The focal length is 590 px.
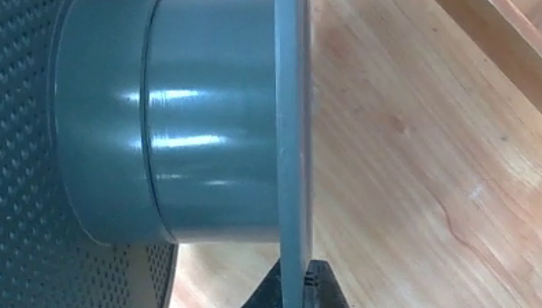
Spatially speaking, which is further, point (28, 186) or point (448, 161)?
point (448, 161)

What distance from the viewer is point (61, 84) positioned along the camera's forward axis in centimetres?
15.3

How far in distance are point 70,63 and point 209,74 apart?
0.113 ft

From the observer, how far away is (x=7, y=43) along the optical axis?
134 millimetres

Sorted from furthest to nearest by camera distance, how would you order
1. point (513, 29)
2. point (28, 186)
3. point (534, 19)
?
point (534, 19) > point (513, 29) > point (28, 186)

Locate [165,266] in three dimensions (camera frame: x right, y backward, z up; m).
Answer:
(-0.038, -0.218, -0.041)

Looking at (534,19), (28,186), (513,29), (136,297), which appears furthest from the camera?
(534,19)

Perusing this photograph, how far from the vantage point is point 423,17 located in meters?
0.29

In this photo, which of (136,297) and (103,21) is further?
(136,297)

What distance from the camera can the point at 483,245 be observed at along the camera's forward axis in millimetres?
280

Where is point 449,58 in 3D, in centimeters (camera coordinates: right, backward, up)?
(8.8, -28.7, 4.7)

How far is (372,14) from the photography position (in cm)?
29.2

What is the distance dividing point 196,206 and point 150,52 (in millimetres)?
42

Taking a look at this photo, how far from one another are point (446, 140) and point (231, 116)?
16.5cm

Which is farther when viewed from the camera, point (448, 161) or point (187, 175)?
point (448, 161)

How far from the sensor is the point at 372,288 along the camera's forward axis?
286 mm

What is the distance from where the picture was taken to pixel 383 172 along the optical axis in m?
0.29

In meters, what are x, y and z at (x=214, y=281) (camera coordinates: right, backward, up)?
(-0.027, -0.295, -0.064)

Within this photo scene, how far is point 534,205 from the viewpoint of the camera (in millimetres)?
279

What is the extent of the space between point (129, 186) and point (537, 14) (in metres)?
0.22

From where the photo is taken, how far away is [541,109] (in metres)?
0.28

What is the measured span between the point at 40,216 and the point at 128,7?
0.06 metres

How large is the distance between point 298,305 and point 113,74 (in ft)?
0.26
